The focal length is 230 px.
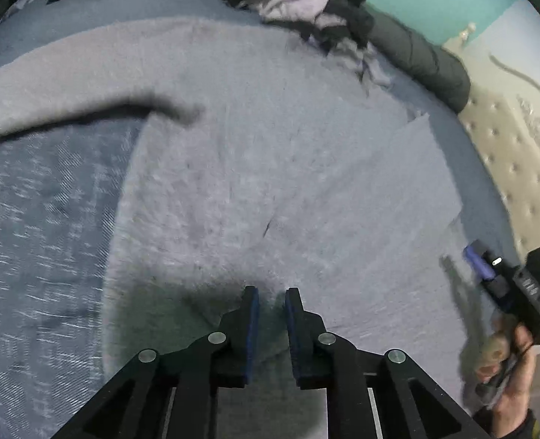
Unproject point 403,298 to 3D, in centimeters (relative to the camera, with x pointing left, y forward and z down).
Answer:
(-12.0, 17.2, 7.0)

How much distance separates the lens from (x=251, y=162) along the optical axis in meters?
0.16

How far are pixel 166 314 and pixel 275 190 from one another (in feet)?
0.34

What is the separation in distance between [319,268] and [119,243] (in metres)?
0.12

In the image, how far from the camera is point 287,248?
0.14 metres

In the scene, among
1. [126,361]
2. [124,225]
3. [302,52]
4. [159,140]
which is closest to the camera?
[126,361]

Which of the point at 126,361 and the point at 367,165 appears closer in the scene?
the point at 126,361

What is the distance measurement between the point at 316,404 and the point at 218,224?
12.8 cm

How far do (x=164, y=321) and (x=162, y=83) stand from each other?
160 mm

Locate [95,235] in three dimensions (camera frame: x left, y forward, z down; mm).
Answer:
(97, 102, 7)

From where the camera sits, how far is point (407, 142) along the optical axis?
29.9cm

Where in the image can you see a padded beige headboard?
(512, 156)

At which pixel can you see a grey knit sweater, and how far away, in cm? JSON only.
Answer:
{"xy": [254, 156], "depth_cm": 16.3}

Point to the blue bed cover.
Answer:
(38,246)

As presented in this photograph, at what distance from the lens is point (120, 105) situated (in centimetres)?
12.1

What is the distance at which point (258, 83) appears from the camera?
19.9 centimetres

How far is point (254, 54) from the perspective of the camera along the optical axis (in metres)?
0.22

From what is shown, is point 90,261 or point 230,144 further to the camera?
point 230,144

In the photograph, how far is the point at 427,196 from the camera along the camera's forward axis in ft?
0.85

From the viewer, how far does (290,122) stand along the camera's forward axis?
0.20 metres
